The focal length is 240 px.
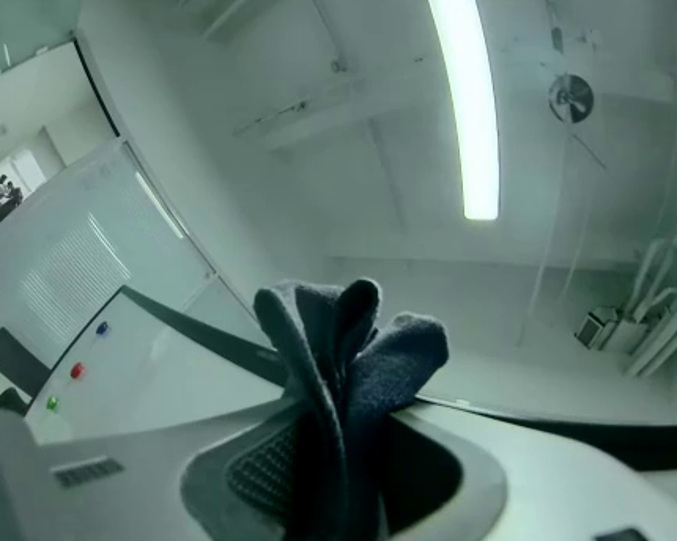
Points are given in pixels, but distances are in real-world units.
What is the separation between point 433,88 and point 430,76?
0.090 m

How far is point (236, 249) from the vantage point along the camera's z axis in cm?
207.6

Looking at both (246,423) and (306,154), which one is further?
(306,154)

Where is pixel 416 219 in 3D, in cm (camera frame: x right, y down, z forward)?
(76.3, -50.9, 225.0)

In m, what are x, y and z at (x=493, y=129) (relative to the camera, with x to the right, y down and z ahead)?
(0.650, -0.608, 0.822)

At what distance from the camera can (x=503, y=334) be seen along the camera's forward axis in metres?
1.809

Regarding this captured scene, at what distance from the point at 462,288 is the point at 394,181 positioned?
1.266 metres

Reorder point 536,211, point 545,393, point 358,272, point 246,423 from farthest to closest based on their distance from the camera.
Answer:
point 358,272, point 536,211, point 545,393, point 246,423

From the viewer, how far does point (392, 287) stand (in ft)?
8.661

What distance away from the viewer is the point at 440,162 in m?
1.775

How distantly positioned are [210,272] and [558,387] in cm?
300.4

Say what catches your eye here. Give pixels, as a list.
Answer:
- cloth (337,400)

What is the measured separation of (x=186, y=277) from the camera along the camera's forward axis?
1721 millimetres

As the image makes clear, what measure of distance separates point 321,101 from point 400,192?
3.491ft

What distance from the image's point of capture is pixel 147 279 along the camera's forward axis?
4.830 ft

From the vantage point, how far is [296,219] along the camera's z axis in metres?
2.646

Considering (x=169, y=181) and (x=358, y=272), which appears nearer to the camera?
(x=169, y=181)

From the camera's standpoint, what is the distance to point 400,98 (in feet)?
4.965
